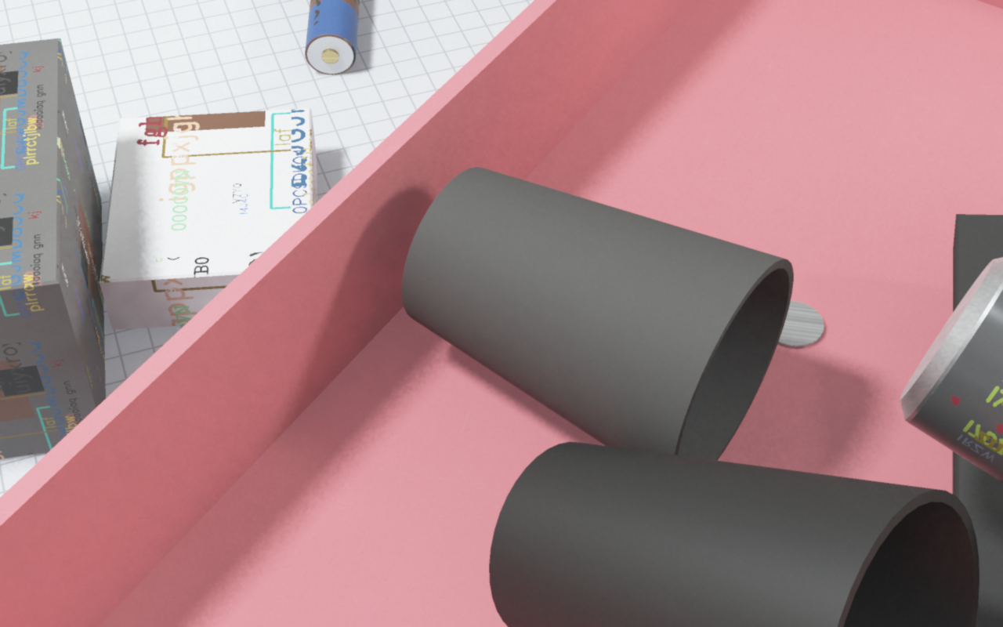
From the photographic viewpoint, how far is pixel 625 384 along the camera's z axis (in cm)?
45.1

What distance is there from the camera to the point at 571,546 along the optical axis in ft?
1.331

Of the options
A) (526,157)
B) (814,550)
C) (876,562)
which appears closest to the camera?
(814,550)

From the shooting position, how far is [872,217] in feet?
1.906

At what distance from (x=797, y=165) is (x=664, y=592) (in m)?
0.264

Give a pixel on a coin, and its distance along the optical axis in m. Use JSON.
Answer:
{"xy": [802, 327], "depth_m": 0.540}

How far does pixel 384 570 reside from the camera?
0.473 metres

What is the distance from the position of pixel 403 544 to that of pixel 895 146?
0.265m

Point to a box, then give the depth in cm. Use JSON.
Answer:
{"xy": [199, 207], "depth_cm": 55.0}

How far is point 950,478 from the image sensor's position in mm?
498

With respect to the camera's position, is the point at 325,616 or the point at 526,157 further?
the point at 526,157

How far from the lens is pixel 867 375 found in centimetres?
52.7

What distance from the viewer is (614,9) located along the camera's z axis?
0.602 m

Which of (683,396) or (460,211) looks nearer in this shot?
(683,396)

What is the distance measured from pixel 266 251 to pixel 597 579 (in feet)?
0.479

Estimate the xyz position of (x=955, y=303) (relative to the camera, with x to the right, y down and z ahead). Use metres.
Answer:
(0.150, -0.003, 0.508)

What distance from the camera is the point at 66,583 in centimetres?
43.5

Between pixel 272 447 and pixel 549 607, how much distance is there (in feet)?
0.438

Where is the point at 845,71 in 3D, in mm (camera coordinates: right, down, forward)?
(143, -101, 641)
